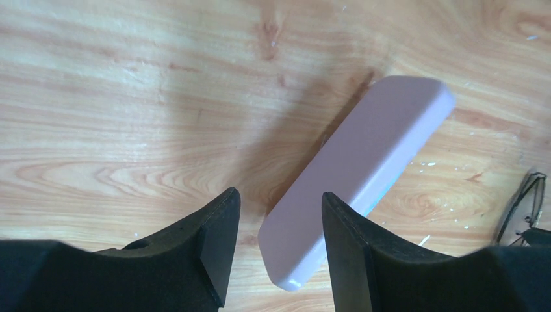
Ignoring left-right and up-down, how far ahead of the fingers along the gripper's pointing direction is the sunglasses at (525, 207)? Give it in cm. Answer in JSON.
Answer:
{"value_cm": 11.5}
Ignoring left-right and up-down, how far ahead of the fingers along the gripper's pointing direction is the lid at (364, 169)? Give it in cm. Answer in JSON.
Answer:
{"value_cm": 2.5}
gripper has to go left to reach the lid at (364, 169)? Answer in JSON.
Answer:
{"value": false}
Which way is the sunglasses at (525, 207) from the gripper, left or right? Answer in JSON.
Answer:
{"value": "right"}
